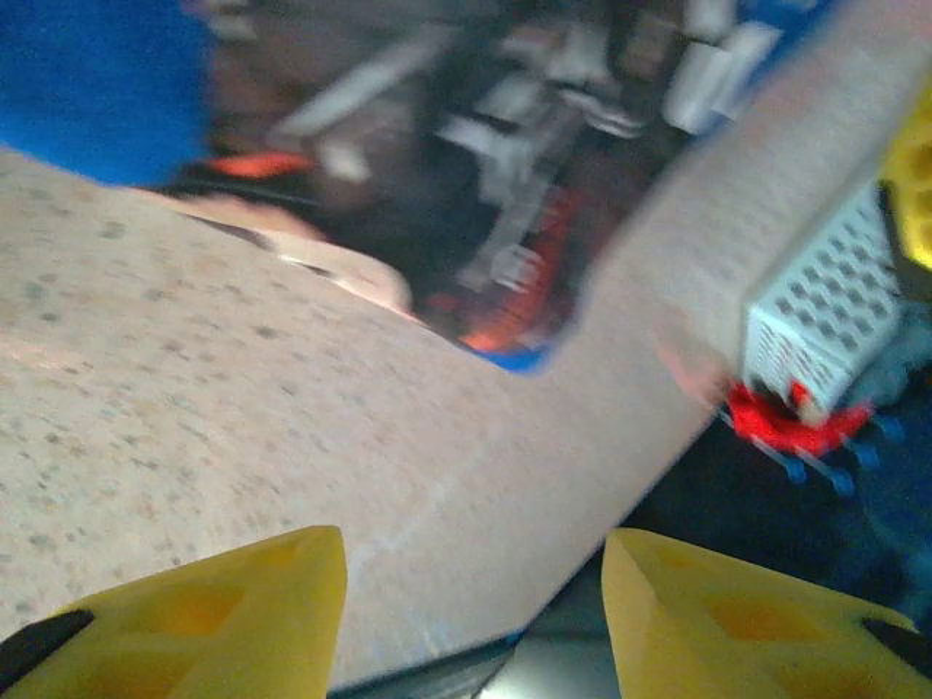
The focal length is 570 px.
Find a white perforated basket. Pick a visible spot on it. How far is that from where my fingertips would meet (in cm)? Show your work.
Where the fingertips would meet: at (473, 557), depth ~ 9.3 cm
White perforated basket: at (820, 321), depth ~ 39.1 cm
Forward = object depth - fingertip depth = 39.1 - 9.3 = 29.8 cm
Right of the fingertips ~ 24.6 cm
Down from the fingertips ~ -5.4 cm
Straight-line distance = sqrt(forward**2 + right**2 + down**2) = sqrt(29.8**2 + 24.6**2 + (-5.4)**2) = 39.0 cm
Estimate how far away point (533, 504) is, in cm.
37.4
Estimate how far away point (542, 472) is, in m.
0.348
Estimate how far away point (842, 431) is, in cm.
50.0
